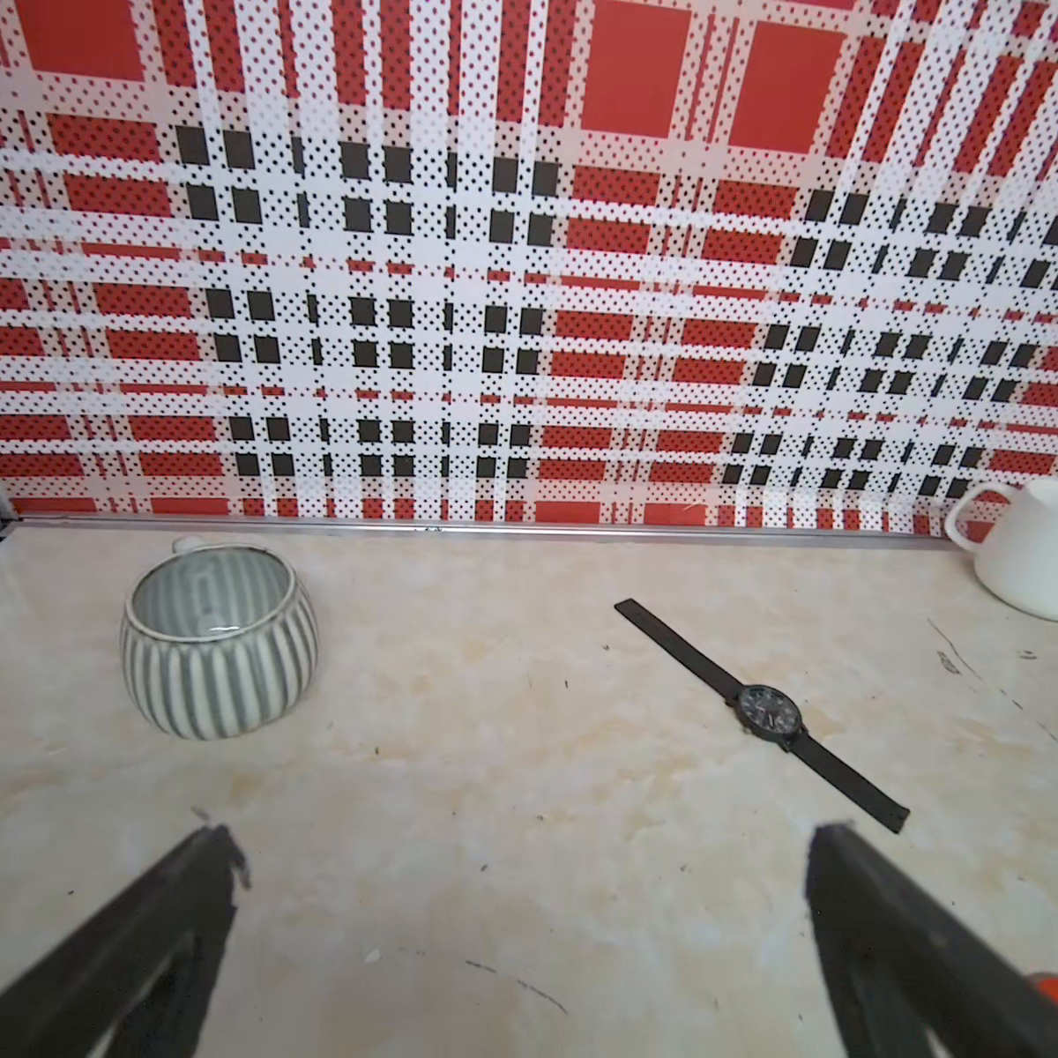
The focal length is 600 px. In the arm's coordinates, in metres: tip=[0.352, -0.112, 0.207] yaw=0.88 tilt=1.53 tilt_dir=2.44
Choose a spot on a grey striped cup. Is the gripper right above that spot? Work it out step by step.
Grey striped cup: at (222, 674)
Going straight down, the gripper lands: below the picture
Gap right in the picture ≈ -0.141 m
Gap up in the picture ≈ 0.175 m
Picture right, in the arm's axes = (cos(yaw), sin(yaw)) = (cos(0.88), sin(0.88)) = (0.637, 0.771)
Picture up, in the arm's axes = (-sin(yaw), cos(yaw)) = (-0.771, 0.637)
Move = gap right · picture right + gap up · picture up = -0.141 · (0.637, 0.771) + 0.175 · (-0.771, 0.637) = (-0.225, 0.003) m
New position = tip + move = (0.352, -0.112) + (-0.225, 0.003) = (0.127, -0.109) m
Distance to move = √((-0.225)² + 0.003²) = 0.225 m
Lined up (within 0.02 m)? 0.225 ≥ 0.02, so no
